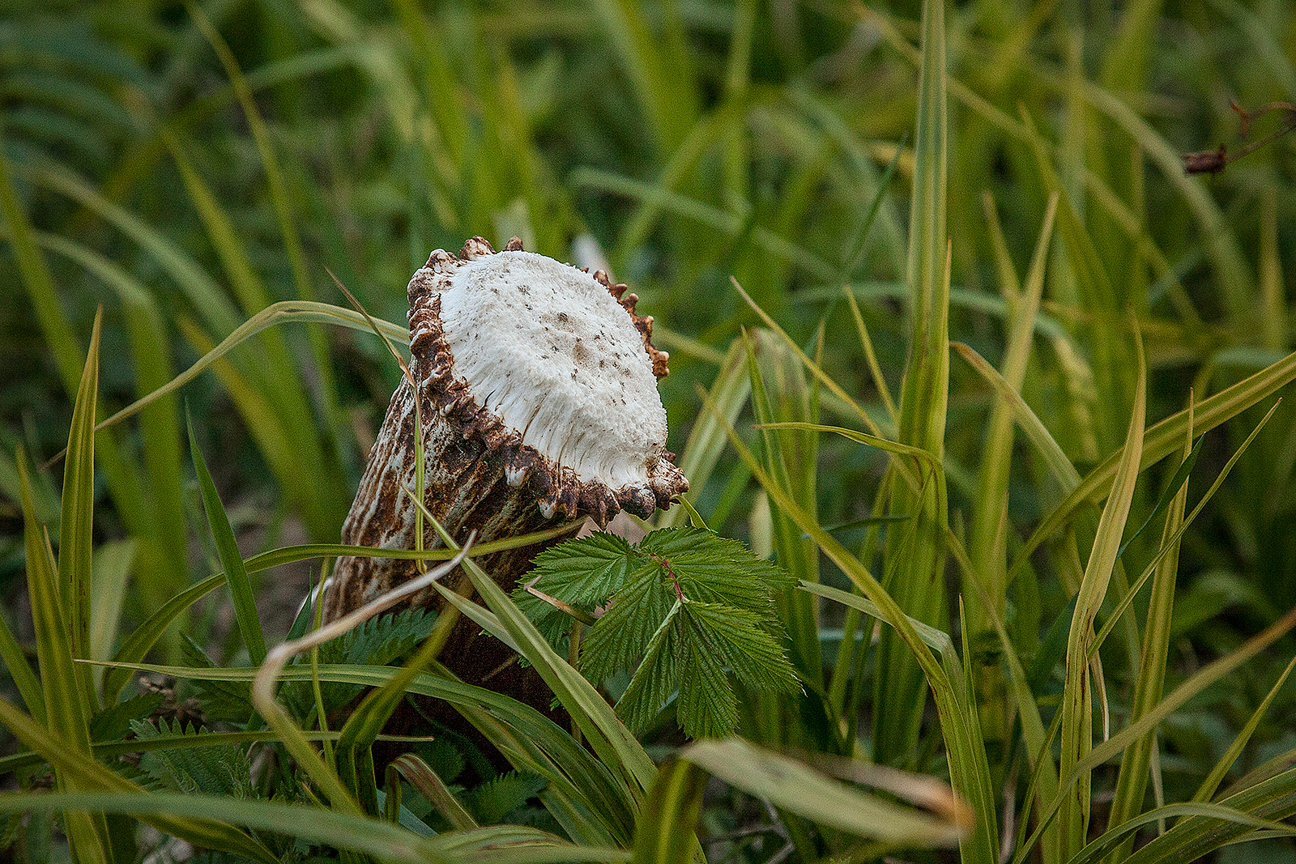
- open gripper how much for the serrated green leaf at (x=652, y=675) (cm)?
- About 1.9 cm, judging by the image.
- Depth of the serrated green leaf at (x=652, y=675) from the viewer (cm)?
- I'd say 20.4 cm.
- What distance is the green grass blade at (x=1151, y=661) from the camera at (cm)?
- Close to 23.0 cm.
